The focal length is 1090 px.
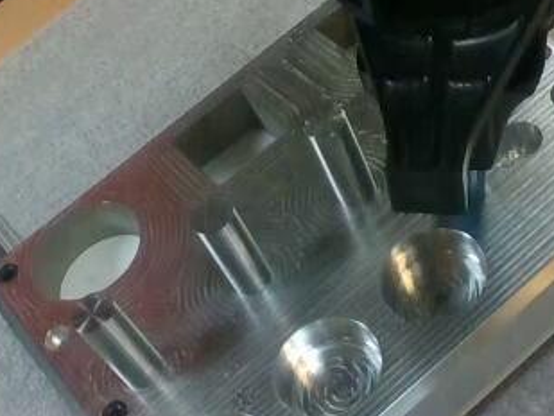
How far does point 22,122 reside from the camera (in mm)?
622

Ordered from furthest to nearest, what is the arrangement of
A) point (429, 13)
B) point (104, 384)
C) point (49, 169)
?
point (49, 169)
point (104, 384)
point (429, 13)

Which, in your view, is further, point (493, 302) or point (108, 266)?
point (108, 266)

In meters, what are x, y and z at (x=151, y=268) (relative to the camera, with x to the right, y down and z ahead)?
(-0.051, 0.025, 0.448)

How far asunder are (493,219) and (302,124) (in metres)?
0.101

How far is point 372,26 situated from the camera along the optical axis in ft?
0.997

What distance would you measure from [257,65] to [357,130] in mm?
69

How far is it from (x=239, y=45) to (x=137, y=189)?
0.153 m

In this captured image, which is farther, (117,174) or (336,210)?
(117,174)

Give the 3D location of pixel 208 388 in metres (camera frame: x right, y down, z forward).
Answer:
(-0.025, 0.067, 0.405)

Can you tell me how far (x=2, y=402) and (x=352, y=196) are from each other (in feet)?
0.647

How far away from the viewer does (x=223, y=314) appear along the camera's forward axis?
422mm

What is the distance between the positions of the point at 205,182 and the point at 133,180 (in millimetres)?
35

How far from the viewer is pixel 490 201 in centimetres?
41.3

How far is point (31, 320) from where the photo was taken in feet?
1.486

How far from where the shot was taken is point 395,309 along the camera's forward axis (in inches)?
15.69

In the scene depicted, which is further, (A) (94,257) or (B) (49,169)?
(B) (49,169)

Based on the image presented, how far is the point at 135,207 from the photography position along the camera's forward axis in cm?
47.2

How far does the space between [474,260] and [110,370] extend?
0.145 metres

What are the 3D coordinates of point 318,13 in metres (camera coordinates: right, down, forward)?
(0.019, -0.090, 0.508)

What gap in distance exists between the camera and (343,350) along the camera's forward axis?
0.396 meters

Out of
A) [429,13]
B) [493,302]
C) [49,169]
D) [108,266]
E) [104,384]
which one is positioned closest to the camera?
[429,13]

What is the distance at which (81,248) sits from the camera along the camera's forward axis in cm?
49.1
